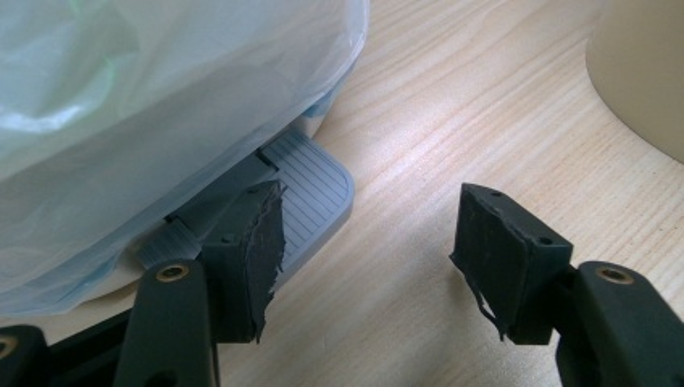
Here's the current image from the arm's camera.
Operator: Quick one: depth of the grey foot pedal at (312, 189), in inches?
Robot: Maybe 4.8 inches.
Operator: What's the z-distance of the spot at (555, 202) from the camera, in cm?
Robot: Around 12.1 centimetres.
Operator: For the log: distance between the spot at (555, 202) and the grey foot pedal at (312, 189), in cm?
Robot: Roughly 8.5 centimetres.
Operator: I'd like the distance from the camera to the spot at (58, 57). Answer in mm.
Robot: About 32 millimetres.
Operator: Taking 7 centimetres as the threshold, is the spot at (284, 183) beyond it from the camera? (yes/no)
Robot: yes
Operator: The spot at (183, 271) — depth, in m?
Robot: 0.063 metres from the camera.
